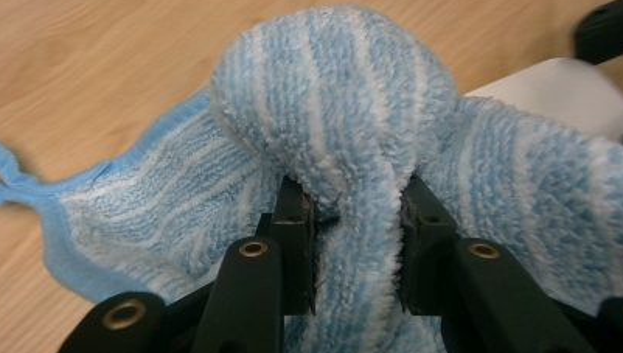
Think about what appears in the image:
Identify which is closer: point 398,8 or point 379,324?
point 379,324

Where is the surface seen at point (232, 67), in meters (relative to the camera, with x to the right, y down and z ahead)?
(-0.022, -0.031, 0.095)

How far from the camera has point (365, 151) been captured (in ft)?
0.282

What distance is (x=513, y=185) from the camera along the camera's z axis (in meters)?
0.093

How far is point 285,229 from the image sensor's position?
76 millimetres

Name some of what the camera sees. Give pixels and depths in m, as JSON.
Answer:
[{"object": "blue striped towel", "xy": [336, 114], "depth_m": 0.088}]

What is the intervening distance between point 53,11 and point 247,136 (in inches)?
6.05

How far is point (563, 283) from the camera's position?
0.089m

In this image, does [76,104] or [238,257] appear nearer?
[238,257]

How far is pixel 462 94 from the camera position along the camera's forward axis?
151 mm

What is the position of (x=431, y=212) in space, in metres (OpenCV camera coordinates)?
(0.028, 0.008, 0.079)

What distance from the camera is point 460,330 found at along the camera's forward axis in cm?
6.6

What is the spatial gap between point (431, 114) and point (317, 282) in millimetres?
55

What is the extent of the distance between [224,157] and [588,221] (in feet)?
0.361

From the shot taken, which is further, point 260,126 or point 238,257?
point 260,126

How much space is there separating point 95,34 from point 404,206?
0.172m

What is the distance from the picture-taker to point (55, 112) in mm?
152

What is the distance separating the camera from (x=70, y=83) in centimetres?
15.8
